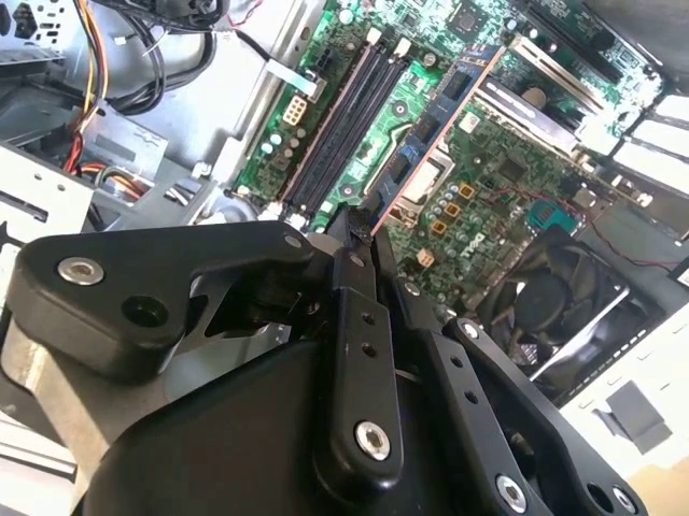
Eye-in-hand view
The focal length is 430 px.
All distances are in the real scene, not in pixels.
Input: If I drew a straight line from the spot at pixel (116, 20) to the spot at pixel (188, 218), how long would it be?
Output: About 15.5 cm.
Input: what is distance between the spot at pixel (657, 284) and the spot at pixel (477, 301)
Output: About 14.8 cm.
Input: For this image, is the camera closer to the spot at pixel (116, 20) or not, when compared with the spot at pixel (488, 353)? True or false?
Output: False.
